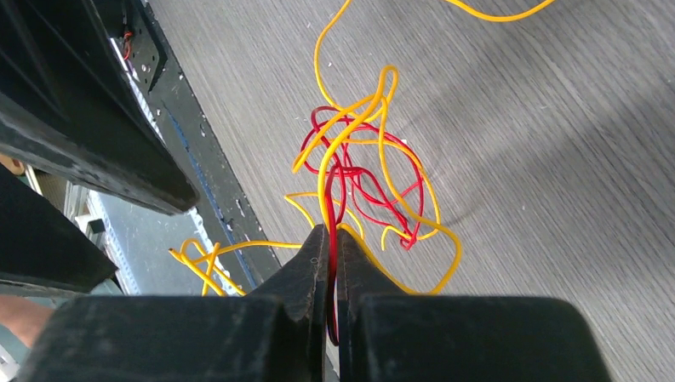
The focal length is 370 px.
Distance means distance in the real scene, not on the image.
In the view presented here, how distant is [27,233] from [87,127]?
0.141 ft

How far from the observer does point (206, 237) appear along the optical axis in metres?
0.46

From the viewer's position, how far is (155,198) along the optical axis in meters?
0.10

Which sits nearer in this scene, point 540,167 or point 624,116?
point 624,116

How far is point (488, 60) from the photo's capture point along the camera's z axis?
7.58 inches

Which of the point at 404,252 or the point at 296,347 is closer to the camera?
the point at 296,347

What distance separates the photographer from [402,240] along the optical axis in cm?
25.8

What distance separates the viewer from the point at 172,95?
436 millimetres

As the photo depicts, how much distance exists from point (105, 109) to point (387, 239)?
204 millimetres

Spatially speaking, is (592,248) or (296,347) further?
(592,248)

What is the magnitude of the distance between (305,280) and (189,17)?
0.38 meters

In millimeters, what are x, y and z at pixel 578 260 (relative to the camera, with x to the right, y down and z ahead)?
(123, 36, 185)

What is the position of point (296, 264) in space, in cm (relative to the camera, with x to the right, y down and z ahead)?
(-1.1, 2.0, 10.1)

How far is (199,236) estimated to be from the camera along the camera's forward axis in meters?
0.47

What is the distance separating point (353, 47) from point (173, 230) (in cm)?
39.5

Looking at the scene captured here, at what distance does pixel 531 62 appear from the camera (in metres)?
0.18

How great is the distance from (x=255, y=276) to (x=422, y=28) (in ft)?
0.99

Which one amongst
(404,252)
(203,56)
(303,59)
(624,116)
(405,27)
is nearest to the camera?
(624,116)

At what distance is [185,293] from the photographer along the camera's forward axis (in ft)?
1.78

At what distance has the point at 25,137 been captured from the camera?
73 mm

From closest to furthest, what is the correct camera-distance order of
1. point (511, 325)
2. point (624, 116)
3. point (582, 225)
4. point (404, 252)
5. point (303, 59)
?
point (511, 325), point (624, 116), point (582, 225), point (404, 252), point (303, 59)

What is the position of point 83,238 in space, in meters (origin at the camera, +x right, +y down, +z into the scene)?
(-0.081, 0.015, 0.117)

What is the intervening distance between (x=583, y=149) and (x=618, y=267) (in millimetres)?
60
